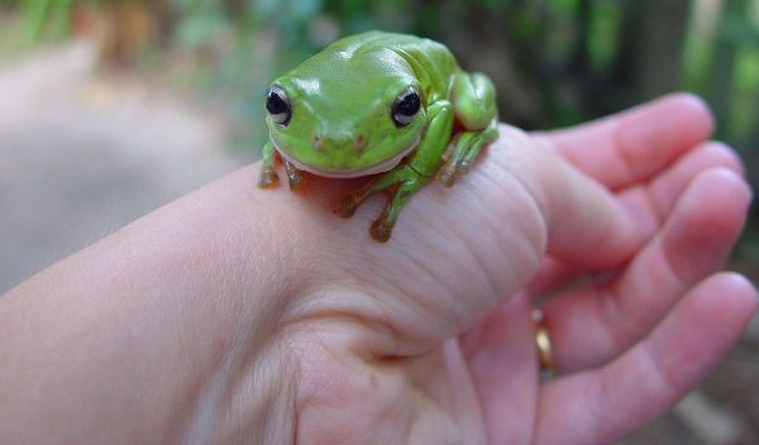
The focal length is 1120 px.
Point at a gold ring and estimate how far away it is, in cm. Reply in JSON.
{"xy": [543, 345], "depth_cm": 27.6}
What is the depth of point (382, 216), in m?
0.21
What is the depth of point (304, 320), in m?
0.21
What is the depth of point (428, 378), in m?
0.23
